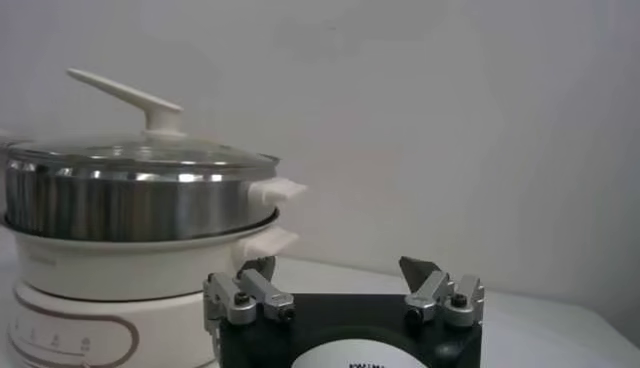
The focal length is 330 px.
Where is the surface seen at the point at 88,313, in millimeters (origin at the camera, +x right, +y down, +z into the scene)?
(-213, 113, 297)

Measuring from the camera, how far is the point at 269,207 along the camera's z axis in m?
0.406

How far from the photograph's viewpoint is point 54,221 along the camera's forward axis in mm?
286

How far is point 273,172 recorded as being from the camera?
0.395 metres

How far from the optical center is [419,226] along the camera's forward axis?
24.82 inches

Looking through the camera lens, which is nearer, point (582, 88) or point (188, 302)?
point (188, 302)

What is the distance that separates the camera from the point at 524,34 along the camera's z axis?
547 mm

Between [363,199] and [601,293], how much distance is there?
1.439 feet

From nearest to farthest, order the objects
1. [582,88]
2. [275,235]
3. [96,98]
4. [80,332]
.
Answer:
[80,332] < [275,235] < [582,88] < [96,98]

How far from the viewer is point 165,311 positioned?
315 millimetres

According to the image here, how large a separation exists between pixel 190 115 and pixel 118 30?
27.4cm

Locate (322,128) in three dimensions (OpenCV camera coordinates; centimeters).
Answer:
(-0.3, -11.7, 65.7)

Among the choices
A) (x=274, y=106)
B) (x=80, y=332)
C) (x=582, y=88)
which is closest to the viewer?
(x=80, y=332)

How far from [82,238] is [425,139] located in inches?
20.79

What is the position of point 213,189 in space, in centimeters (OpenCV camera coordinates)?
(-10.7, 0.2, 32.1)

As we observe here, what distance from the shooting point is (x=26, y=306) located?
0.998ft

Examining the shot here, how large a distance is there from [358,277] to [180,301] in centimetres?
36.6

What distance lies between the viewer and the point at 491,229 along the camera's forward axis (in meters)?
0.598

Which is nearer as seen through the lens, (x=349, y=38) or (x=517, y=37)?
(x=517, y=37)

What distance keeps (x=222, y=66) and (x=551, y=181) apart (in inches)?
26.26

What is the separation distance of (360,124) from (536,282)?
1.407 feet

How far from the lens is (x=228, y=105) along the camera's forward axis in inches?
27.81

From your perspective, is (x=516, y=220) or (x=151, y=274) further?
(x=516, y=220)
